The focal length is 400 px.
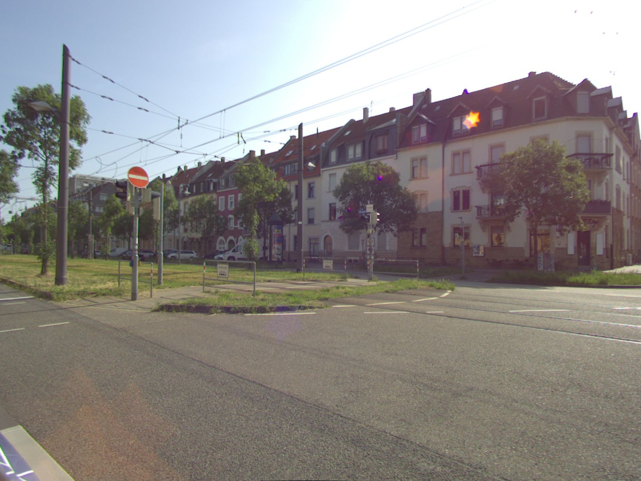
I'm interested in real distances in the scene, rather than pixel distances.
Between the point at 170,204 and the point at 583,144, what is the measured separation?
34064mm

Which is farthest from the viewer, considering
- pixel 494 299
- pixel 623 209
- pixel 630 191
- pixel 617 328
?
pixel 630 191

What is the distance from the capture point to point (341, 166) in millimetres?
47289

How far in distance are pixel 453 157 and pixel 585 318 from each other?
32431 mm

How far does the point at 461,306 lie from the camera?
9.50 m

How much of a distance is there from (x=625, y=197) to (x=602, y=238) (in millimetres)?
12402

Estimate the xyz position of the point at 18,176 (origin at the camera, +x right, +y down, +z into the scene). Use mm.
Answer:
(-20582, -4191, 26647)

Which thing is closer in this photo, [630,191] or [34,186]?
[34,186]

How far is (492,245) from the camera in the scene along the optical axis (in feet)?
117

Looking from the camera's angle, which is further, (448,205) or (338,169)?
(338,169)

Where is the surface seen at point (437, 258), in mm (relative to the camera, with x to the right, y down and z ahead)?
(11159, 1674, 38577)

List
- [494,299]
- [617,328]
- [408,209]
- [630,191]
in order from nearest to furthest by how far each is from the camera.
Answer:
[617,328]
[494,299]
[408,209]
[630,191]

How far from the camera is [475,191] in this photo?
36.5 metres

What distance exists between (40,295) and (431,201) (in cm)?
3397

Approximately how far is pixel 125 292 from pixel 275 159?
49.5m

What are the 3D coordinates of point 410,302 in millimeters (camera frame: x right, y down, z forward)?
(2293, 1526, 10265)

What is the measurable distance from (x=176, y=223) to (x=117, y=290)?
53969mm

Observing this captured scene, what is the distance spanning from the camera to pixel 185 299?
1055 centimetres

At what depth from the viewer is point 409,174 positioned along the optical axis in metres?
41.0

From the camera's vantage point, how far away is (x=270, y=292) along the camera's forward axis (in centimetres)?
1243

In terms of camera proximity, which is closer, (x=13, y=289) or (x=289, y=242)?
(x=13, y=289)

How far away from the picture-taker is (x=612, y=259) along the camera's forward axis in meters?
33.5

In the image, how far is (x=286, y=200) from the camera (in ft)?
136
